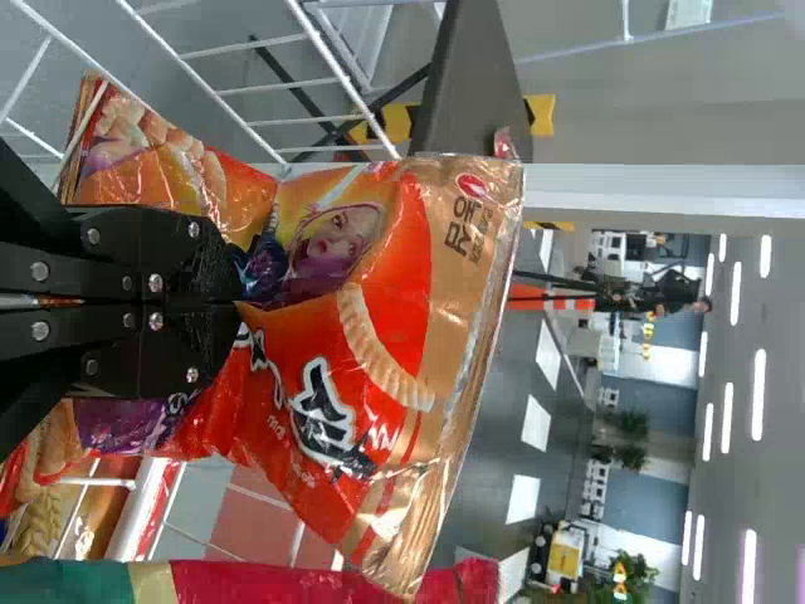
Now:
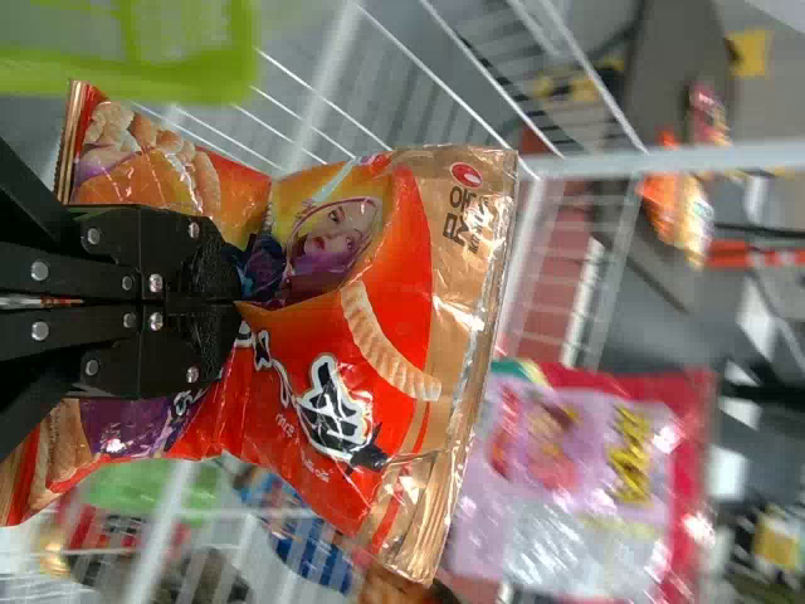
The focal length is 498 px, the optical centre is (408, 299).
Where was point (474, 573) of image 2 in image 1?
out of view
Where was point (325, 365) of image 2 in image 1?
moved
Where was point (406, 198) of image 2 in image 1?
moved
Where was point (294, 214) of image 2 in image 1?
moved
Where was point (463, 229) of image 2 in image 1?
moved
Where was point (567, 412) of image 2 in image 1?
out of view
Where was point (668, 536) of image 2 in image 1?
out of view
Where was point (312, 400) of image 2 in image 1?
moved
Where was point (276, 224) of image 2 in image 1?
moved
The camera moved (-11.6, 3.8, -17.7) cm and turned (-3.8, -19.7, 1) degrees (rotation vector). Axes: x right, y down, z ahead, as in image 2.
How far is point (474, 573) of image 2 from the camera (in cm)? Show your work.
Match in image 1: out of view, so can't triangulate
Depth by eye: about 33.3 cm
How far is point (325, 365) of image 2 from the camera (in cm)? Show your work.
Match in image 1: it moved, so can't triangulate
Depth by eye: about 11.6 cm
